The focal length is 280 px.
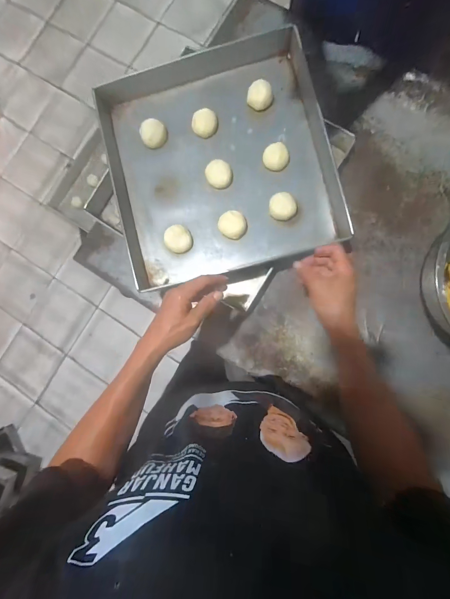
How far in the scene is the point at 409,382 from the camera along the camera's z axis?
63.8 centimetres

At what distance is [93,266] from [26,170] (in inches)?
57.59

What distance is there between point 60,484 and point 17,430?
1532 mm

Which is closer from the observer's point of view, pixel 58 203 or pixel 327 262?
pixel 327 262

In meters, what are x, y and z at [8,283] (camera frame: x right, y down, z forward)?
(-1.255, -0.095, 1.602)

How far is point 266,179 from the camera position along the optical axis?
0.62 metres

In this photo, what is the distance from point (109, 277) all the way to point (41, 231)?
3.744ft

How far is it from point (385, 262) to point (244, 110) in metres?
0.47

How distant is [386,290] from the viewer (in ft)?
2.09

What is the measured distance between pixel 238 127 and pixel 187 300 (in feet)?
1.49

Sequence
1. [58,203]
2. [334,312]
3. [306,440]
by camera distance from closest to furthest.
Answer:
1. [306,440]
2. [334,312]
3. [58,203]

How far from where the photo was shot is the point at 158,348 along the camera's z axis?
400mm

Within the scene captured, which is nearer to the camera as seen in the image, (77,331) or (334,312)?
(334,312)

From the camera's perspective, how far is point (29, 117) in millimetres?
1605

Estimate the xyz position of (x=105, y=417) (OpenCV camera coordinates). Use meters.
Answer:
(-0.160, 0.158, 0.370)

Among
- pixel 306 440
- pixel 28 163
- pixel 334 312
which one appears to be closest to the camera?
pixel 306 440

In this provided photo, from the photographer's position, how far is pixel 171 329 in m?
0.40

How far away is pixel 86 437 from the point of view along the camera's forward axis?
363 millimetres

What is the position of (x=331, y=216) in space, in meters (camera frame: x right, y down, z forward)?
(0.233, -0.180, 0.602)

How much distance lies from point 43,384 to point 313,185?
1644mm

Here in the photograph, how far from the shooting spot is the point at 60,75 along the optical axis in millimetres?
1599

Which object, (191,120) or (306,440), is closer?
(306,440)

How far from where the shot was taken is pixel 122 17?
5.082 feet
